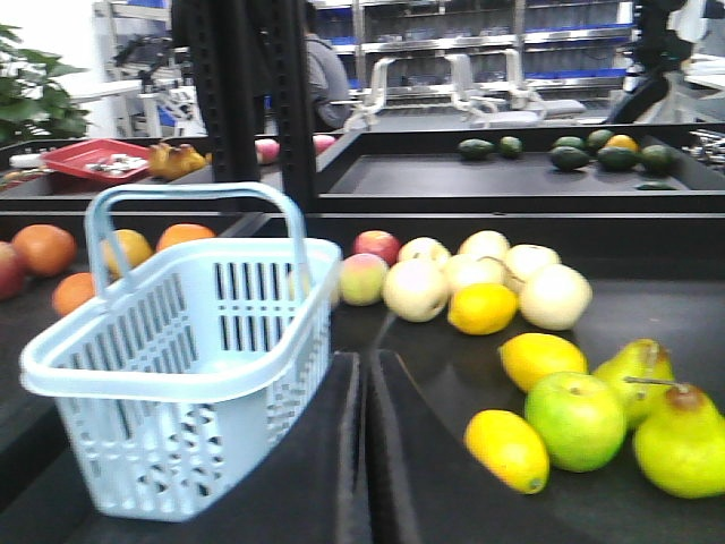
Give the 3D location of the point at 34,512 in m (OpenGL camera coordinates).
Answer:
(-0.257, -0.205, -0.450)

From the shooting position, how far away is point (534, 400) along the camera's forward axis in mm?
487

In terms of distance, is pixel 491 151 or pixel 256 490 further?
pixel 491 151

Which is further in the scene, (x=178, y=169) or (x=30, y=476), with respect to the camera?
(x=178, y=169)

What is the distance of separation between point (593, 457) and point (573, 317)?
9.93 inches

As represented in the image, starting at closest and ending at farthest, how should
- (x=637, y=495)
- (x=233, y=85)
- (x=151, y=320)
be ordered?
(x=637, y=495)
(x=151, y=320)
(x=233, y=85)

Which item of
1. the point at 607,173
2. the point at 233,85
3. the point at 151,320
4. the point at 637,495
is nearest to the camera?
the point at 637,495

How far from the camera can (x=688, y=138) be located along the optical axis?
5.110 feet

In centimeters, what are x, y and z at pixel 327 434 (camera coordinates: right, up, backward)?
(-0.5, -2.7, -8.3)

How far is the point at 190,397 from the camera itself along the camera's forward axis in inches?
14.35

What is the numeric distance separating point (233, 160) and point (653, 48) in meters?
2.032

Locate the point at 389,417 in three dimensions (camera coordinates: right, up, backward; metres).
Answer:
(0.005, -0.026, -0.089)

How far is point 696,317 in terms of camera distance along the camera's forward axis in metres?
0.715

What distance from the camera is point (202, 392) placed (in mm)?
363

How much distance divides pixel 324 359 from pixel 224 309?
137 millimetres

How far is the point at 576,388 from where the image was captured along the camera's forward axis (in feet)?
1.572

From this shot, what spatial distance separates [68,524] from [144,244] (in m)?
0.543

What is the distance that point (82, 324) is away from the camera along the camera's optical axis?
1.543ft

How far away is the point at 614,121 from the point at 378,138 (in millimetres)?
1287

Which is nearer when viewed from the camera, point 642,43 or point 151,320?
point 151,320

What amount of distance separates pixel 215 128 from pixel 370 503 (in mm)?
962

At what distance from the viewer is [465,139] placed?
1.678 metres

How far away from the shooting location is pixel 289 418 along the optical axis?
458mm
